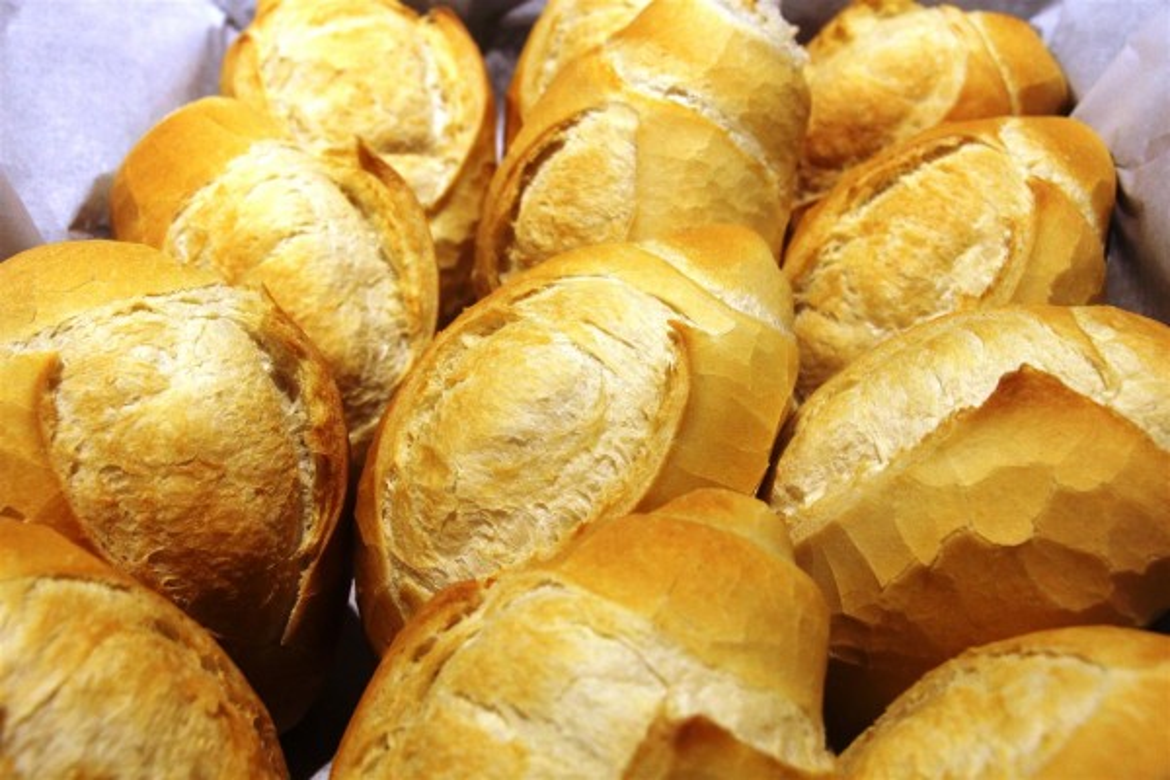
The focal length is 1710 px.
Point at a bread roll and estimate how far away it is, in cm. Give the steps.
Position in the image: (574, 410)
Opposite edges: (359, 546), (780, 277)
Size in the image = √((780 − 359)² + (546 − 277)²) = 500 px
Physical size ≈ 11.0 cm
Depth = focal length × physical size / size in the image = 1710 × 11.0 / 500 = 37.6 cm
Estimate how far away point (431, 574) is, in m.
0.382
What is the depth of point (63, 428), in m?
0.366
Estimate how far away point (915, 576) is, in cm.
36.2
